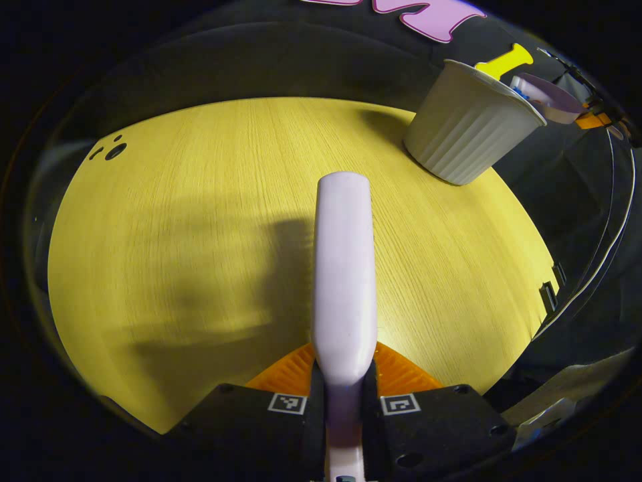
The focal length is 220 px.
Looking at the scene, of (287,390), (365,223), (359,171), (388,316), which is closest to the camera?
(287,390)

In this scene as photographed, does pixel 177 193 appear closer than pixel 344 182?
No

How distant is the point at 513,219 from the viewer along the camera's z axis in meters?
0.35

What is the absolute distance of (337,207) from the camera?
0.462 feet

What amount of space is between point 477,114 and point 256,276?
1.235 feet

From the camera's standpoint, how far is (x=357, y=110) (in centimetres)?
39.8

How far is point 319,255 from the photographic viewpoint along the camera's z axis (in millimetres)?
130

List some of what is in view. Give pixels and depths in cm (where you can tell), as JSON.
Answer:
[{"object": "wood-grain desktop", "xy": [182, 234], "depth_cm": 19.9}, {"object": "bin", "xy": [469, 128], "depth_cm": 22.2}, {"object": "dustpan", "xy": [550, 100]}]

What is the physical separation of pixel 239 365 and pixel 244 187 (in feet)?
0.72

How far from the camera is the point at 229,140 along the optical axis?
0.911 feet

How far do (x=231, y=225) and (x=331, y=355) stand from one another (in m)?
0.18

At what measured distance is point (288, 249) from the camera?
0.711 ft

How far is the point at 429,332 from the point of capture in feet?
0.65

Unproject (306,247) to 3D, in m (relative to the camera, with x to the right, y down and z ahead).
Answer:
(-0.015, 0.007, 0.222)

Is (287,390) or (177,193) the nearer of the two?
(287,390)

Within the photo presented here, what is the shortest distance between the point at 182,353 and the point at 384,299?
0.22m

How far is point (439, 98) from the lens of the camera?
23.0cm

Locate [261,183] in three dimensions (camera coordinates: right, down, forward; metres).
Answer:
(-0.075, -0.081, 0.250)
